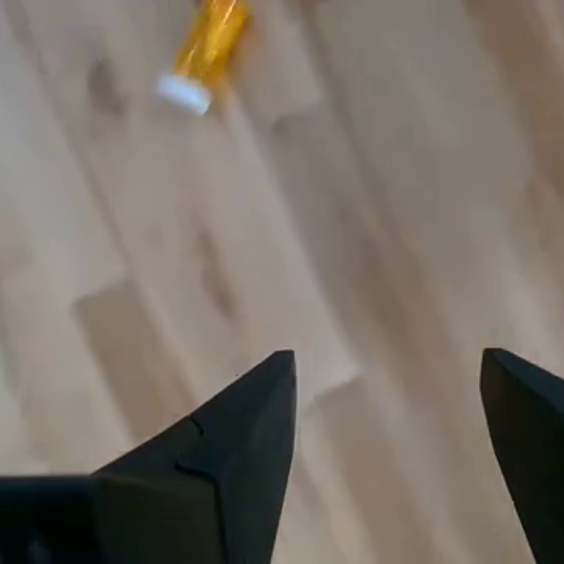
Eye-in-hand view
Measured at the fingertips, my distance to the white cap at (179, 88) is 21 cm.
